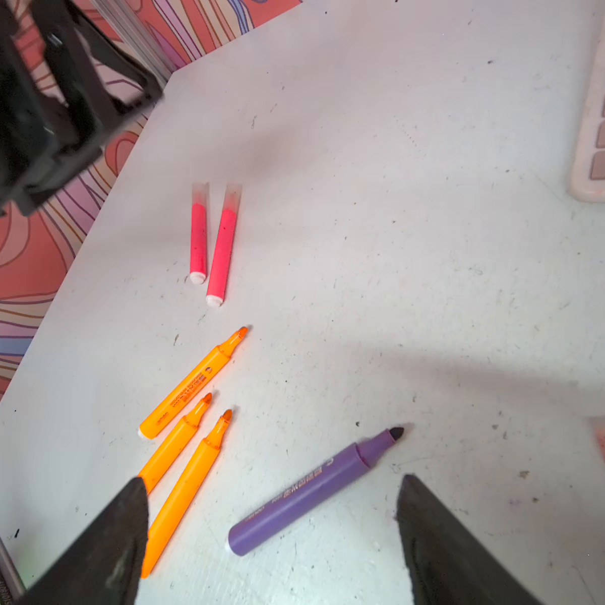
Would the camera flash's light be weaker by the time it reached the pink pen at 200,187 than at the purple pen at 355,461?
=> Yes.
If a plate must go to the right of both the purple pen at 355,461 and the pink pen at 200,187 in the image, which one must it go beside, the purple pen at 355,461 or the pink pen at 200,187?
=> The purple pen.
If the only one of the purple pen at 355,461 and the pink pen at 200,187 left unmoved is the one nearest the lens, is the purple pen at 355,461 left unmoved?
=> Yes.
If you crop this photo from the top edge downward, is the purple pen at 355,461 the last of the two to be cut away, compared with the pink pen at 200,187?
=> Yes.
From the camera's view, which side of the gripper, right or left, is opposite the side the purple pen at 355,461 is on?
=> Left.
